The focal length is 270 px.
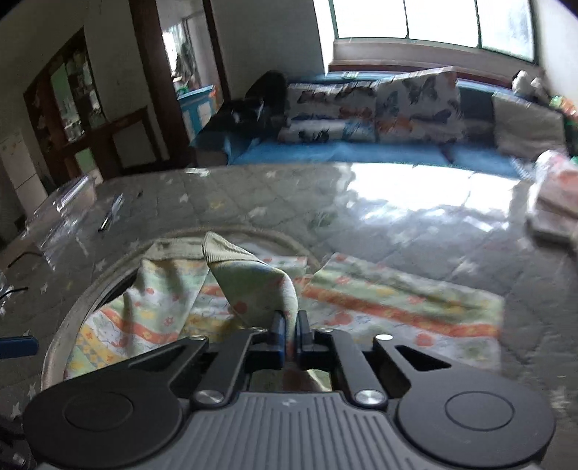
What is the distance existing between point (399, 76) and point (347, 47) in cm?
89.7

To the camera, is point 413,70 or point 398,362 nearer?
point 398,362

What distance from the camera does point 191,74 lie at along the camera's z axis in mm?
3390

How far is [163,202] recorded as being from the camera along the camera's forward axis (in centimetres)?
43.2

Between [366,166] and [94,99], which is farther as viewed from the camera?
[94,99]

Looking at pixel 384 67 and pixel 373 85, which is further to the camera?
pixel 384 67

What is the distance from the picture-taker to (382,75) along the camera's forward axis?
5.083 ft

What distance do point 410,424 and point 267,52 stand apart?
2.173 metres

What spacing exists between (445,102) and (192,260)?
5.638 ft

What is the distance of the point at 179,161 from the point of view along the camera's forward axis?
2569 mm

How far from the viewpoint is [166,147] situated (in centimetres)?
247.9

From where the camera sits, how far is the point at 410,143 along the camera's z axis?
1415 millimetres

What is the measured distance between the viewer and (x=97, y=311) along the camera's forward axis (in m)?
0.210

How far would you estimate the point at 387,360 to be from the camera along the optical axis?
0.238 feet

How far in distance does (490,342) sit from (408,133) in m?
1.550

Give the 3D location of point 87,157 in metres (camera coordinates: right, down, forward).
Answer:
(-2.938, -1.183, 3.067)

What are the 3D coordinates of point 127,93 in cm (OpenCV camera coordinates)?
(-165.4, -148.5, 216.2)

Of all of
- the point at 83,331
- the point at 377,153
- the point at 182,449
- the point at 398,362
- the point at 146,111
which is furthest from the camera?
the point at 146,111

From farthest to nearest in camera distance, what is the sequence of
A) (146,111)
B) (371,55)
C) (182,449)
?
(146,111), (371,55), (182,449)

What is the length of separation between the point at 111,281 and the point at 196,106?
10.912 feet

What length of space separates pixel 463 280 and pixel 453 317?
5.2cm

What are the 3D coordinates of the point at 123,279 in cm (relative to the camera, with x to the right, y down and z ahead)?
(-20.3, 5.1, 28.5)

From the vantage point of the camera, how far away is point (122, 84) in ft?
6.917
